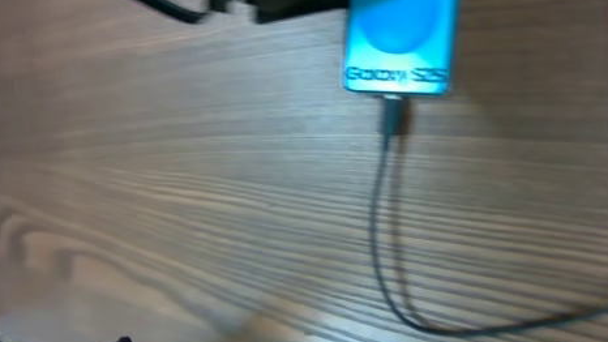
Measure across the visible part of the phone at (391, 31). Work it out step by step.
Real span ~ 7.3 cm
Opposite edges: (348, 28), (454, 37)
Apparent span = sqrt((454 - 348)**2 + (37 - 28)**2) = 106 px
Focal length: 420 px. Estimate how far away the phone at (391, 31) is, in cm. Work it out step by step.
Distance from the camera = focal length * real span / apparent span = 420 * 7.3 / 106 = 28.9 cm
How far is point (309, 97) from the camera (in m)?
0.327
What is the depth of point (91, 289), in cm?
52.3
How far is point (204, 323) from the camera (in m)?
0.418
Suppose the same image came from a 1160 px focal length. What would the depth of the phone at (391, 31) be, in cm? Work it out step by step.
Distance from the camera = focal length * real span / apparent span = 1160 * 7.3 / 106 = 79.9 cm
